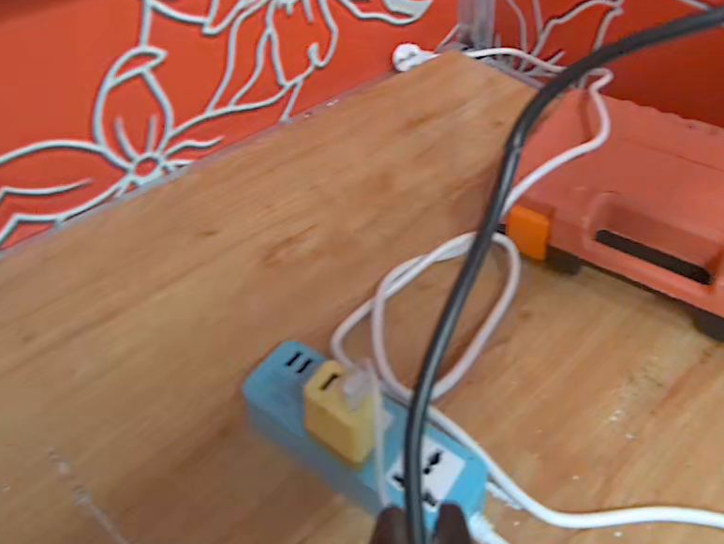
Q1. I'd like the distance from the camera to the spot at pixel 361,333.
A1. Approximately 48.3 cm.

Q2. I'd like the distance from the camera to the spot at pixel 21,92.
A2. Approximately 54.1 cm.

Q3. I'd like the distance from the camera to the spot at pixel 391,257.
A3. Approximately 53.8 cm.

